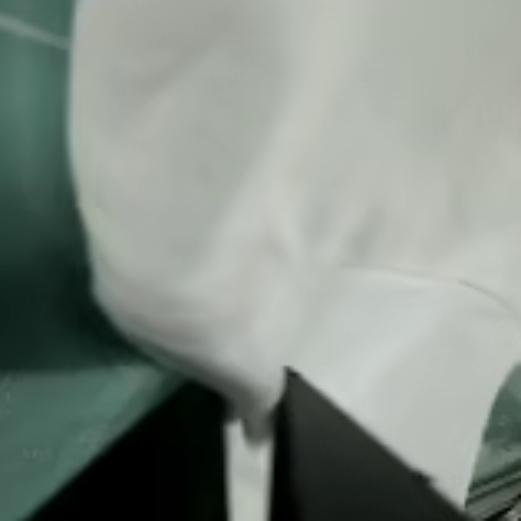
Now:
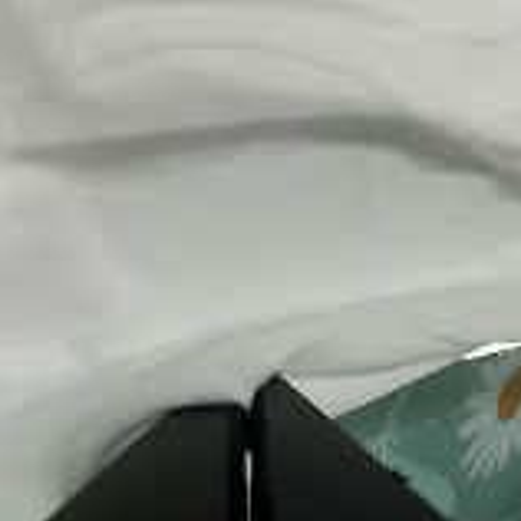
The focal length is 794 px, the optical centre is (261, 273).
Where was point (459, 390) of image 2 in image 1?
out of view
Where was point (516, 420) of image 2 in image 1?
out of view
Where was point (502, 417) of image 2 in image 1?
out of view
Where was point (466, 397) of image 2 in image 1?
out of view
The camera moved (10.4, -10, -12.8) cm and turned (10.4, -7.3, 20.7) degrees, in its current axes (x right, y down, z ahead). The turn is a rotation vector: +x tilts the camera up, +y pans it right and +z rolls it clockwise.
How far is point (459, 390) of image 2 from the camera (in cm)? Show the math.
Match in image 1: out of view, so can't triangulate
Estimated depth ≈ 45.7 cm
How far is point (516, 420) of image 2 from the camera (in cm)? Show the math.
Match in image 1: out of view, so can't triangulate
Estimated depth ≈ 52.7 cm
